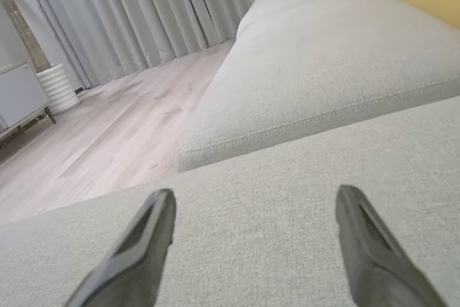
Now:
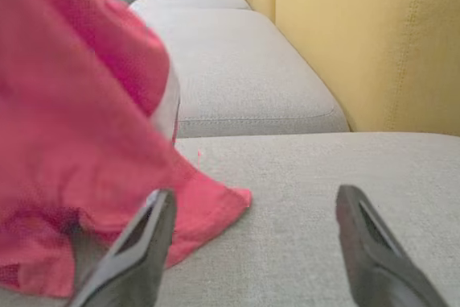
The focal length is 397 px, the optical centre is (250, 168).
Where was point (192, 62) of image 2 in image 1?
[321, 54]
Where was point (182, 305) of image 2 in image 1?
hidden
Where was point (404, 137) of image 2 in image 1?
out of view
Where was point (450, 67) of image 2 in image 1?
out of view
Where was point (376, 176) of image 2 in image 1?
out of view
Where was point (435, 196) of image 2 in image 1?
out of view
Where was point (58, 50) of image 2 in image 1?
moved
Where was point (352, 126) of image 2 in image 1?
out of view
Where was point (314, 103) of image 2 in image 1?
out of view
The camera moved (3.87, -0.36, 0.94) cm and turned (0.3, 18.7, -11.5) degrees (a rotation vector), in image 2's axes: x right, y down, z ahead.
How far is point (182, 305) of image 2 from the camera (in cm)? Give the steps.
Same point in image 1: hidden, so can't triangulate
Depth ≈ 22.9 cm
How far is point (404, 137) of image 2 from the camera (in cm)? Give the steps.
Same point in image 1: out of view, so can't triangulate
Depth ≈ 47.3 cm
